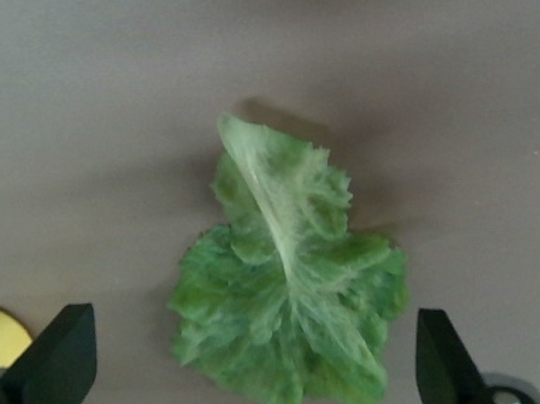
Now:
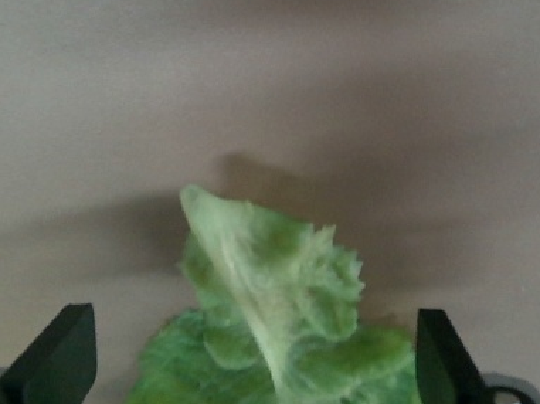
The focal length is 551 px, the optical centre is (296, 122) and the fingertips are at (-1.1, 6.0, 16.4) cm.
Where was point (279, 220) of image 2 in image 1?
[287, 139]
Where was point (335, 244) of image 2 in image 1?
[329, 164]
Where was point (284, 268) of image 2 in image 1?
[291, 177]
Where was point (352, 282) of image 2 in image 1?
[343, 193]
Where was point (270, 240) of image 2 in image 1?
[280, 155]
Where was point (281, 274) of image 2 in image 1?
[289, 182]
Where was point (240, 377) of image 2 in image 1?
[258, 277]
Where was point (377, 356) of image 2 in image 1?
[364, 251]
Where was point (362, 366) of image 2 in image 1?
[352, 258]
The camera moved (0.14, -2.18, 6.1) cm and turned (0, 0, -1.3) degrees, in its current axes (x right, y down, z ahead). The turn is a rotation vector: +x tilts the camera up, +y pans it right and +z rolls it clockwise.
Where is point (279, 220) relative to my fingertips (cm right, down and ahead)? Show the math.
Match in image 1: (287, 139)
Lens distortion: small
Without the rotation = (287, 139) rotated by (0, 0, 1.3) degrees = (287, 139)
Shift in y = 139 - 220 = -81 px
Pixels from centre = 139 - 122 = 17 px
Depth = (focal length * move down - pixels from centre * move ahead) / shift = (551 * (-2.18) - 17 * 6.1) / (-81) = (-1201.18 - 103.7) / (-81) = -1304.88 / (-81) = 16.1 cm
Right of the camera = (x - centre x) * depth / focal length = (279 - 296) * 16.1 / 551 = -0.5 cm
Down from the camera = (y - centre y) * depth / focal length = (220 - 122) * 16.1 / 551 = 2.9 cm
Offset = (right, down, depth) - fingertips = (-0.5, 2.9, 16.1) - (-1.1, 6.0, 16.4) = (0.6, -3.1, -0.3) cm
Is that point where the fingertips would close? no
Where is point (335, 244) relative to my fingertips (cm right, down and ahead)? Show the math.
Match in image 1: (329, 164)
Lens distortion: small
Without the rotation = (329, 164) rotated by (0, 0, 1.3) degrees = (328, 165)
Shift in y = 165 - 244 = -79 px
Pixels from centre = 165 - 122 = 43 px
Depth = (focal length * move down - pixels from centre * move ahead) / shift = (551 * (-2.18) - 43 * 6.1) / (-79) = (-1201.18 - 262.3) / (-79) = -1463.48 / (-79) = 18.5 cm
Right of the camera = (x - centre x) * depth / focal length = (335 - 296) * 18.5 / 551 = 1.3 cm
Down from the camera = (y - centre y) * depth / focal length = (244 - 122) * 18.5 / 551 = 4.1 cm
Offset = (right, down, depth) - fingertips = (1.3, 4.1, 18.5) - (-1.1, 6.0, 16.4) = (2.4, -1.9, 2.1) cm
Is that point where the fingertips would close? no
